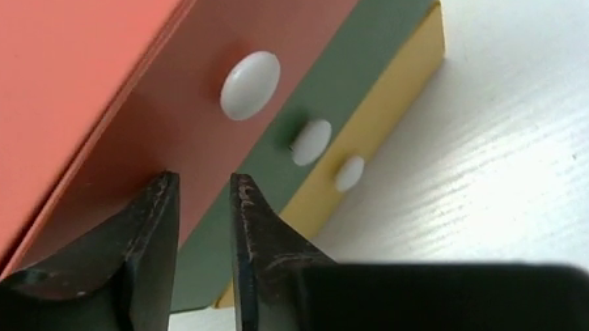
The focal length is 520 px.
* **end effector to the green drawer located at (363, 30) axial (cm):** 8
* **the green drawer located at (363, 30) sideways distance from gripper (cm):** 6 right
